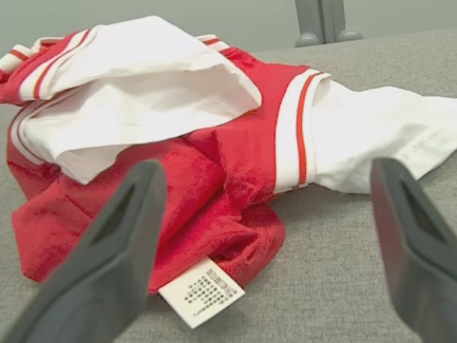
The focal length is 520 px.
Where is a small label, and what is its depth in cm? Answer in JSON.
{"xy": [200, 291], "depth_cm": 22.1}
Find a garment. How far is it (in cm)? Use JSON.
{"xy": [307, 138], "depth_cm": 26.6}
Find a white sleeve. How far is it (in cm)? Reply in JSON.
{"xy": [392, 122], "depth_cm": 27.2}
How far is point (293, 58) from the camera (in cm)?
45.8
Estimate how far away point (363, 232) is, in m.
0.252
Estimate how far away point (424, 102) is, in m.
0.303
